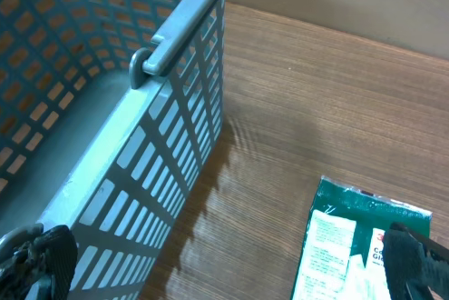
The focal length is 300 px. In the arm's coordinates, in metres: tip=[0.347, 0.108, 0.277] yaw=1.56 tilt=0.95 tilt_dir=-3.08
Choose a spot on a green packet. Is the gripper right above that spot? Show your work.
Green packet: pixel (353, 215)
Spot straight below the gripper: (252, 280)
Error right in the image ≈ 0.125 m
Error up in the image ≈ 0.072 m
Image right, in the arm's axes = (cos(yaw), sin(yaw)) = (cos(1.56), sin(1.56)) = (0.011, 1.000)
Image up, in the arm's axes = (-sin(yaw), cos(yaw)) = (-1.000, 0.011)
Move = error right · image right + error up · image up = 0.125 · (0.011, 1.000) + 0.072 · (-1.000, 0.011) = (-0.071, 0.126) m
Goal = tip + move = (0.347, 0.108) + (-0.071, 0.126) = (0.276, 0.234) m
Length of the move = √((-0.071)² + 0.126²) = 0.145 m
Lined up (within 0.02 m)? 0.145 ≥ 0.02, so no
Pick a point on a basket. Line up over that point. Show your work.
Basket: pixel (81, 67)
Spot straight below the gripper: (252, 280)
Error right in the image ≈ -0.252 m
Error up in the image ≈ 0.285 m
Image right, in the arm's axes = (cos(yaw), sin(yaw)) = (cos(1.56), sin(1.56)) = (0.011, 1.000)
Image up, in the arm's axes = (-sin(yaw), cos(yaw)) = (-1.000, 0.011)
Move = error right · image right + error up · image up = -0.252 · (0.011, 1.000) + 0.285 · (-1.000, 0.011) = (-0.288, -0.249) m
Goal = tip + move = (0.347, 0.108) + (-0.288, -0.249) = (0.059, -0.141) m
Length of the move = √((-0.288)² + (-0.249)²) = 0.381 m
Lined up before moving (within 0.02 m)? 0.381 ≥ 0.02, so no
